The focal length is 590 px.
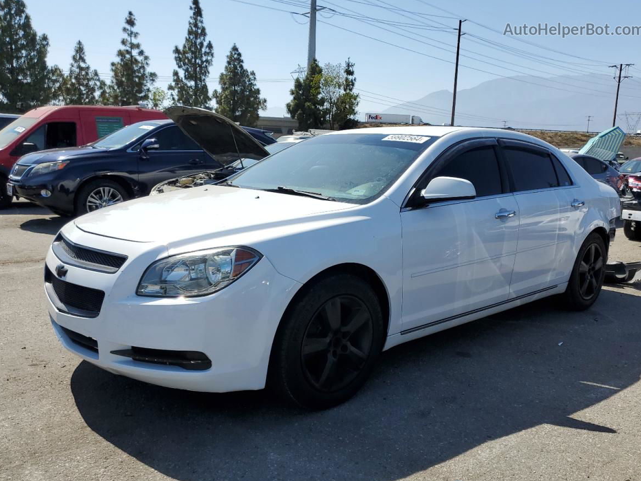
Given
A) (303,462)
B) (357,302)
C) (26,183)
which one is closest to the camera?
(303,462)

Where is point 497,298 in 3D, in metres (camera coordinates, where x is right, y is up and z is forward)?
(1.33, -0.43, 4.44)

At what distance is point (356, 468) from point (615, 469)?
1.26 m

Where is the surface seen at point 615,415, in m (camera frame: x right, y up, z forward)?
(1.74, -1.03, 3.45)

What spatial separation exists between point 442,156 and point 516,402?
1692 mm

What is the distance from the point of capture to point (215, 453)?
289 cm

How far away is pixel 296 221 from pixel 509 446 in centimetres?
164

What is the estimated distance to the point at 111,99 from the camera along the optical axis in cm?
5112

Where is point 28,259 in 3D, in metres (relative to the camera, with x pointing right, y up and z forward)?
(-3.50, -0.23, 7.17)

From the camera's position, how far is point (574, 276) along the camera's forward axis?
5.35 metres

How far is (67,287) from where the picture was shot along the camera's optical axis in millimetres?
3247

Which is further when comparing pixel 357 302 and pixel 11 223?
pixel 11 223

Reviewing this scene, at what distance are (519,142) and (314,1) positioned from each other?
4673cm

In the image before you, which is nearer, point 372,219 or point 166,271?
point 166,271

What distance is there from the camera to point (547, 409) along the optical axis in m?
3.51

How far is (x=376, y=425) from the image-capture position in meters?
3.22

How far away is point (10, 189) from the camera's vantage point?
9.91 meters

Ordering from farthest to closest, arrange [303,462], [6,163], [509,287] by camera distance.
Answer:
[6,163]
[509,287]
[303,462]

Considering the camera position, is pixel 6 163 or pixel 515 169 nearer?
pixel 515 169

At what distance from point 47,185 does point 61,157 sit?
548mm

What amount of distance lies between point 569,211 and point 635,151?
6555 cm

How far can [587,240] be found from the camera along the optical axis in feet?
18.0

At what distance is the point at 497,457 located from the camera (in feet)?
9.63
